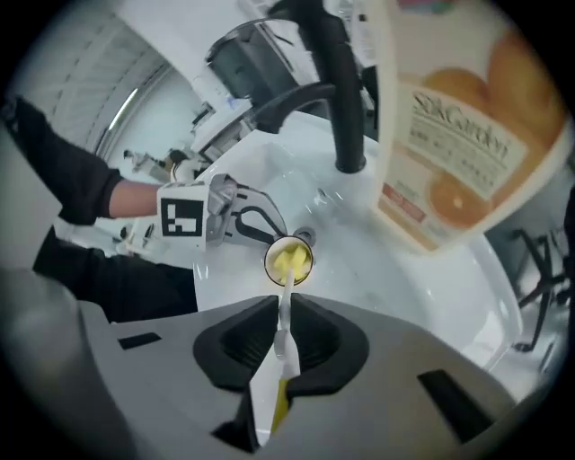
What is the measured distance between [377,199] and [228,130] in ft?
3.38

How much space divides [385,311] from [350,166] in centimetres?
21.3

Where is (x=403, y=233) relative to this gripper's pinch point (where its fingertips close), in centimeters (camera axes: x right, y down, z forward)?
(12.9, -4.8, 0.9)

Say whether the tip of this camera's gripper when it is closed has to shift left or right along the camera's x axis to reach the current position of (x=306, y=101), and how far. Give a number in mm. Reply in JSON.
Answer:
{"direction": "right", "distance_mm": 26}

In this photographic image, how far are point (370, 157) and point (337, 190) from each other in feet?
0.25

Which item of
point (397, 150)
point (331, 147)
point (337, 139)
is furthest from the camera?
point (331, 147)

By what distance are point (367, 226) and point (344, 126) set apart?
0.410 feet

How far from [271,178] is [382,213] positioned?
329 millimetres

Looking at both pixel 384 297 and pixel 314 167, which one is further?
pixel 314 167

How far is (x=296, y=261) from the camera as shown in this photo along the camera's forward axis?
0.20m

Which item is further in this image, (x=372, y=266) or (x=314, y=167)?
(x=314, y=167)

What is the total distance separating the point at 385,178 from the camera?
93 mm

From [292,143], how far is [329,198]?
167 mm

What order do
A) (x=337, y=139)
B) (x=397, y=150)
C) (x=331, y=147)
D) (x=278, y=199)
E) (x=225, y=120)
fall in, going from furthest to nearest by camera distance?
(x=225, y=120)
(x=278, y=199)
(x=331, y=147)
(x=337, y=139)
(x=397, y=150)

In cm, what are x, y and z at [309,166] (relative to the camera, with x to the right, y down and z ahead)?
(4.1, -11.0, 22.9)

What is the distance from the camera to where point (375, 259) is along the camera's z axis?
0.521ft

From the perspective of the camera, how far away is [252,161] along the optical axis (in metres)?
0.36

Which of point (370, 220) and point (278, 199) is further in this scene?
point (278, 199)

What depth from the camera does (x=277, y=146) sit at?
1.006 feet

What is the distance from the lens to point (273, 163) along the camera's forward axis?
368 millimetres

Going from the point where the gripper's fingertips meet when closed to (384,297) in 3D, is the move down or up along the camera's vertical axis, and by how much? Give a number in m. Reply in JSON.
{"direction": "down", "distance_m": 0.044}

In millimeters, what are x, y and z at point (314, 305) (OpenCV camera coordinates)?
(19, 52, 83)

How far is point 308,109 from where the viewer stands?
3.780ft

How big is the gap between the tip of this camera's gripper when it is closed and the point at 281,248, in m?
0.10

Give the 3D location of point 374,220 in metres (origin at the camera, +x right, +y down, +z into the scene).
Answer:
(0.110, -0.009, 0.152)

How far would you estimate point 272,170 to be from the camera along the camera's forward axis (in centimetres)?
37.9

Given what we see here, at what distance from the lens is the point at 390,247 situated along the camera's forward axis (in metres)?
0.14
